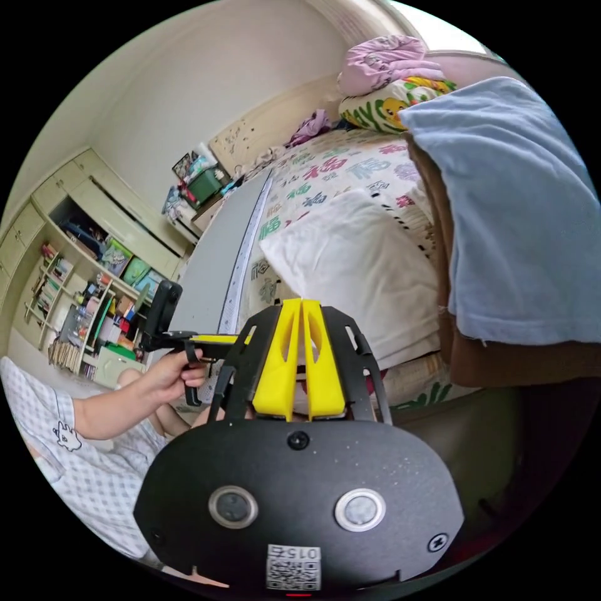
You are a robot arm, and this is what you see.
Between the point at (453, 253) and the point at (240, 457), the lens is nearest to the point at (240, 457).
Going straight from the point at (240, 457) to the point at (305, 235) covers 17.7 inches.
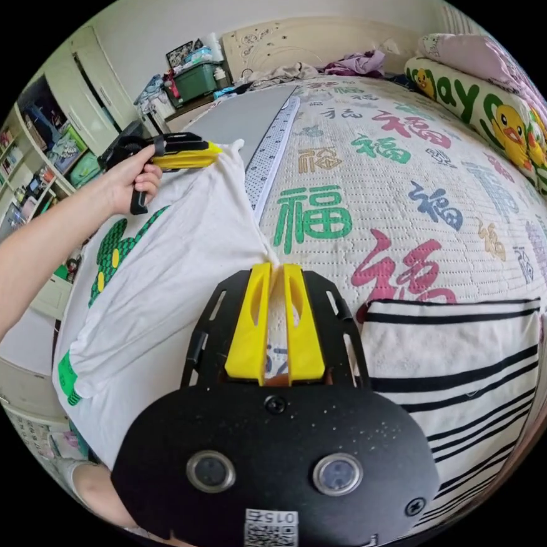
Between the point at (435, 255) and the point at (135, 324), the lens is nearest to the point at (435, 255).
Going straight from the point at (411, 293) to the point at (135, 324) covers 13.2 inches.
